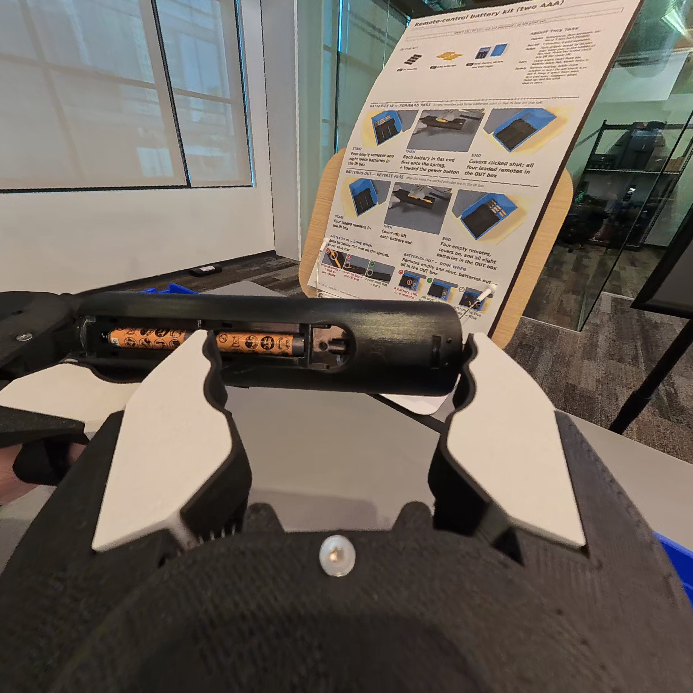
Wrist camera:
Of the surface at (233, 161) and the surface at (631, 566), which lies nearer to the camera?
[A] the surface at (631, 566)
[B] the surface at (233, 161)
[A]
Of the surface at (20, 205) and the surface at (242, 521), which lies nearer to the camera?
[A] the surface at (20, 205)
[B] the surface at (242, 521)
[B]
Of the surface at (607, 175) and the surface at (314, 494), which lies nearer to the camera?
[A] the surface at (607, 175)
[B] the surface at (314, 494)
[B]
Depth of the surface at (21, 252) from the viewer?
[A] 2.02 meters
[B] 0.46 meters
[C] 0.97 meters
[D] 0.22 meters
[A]
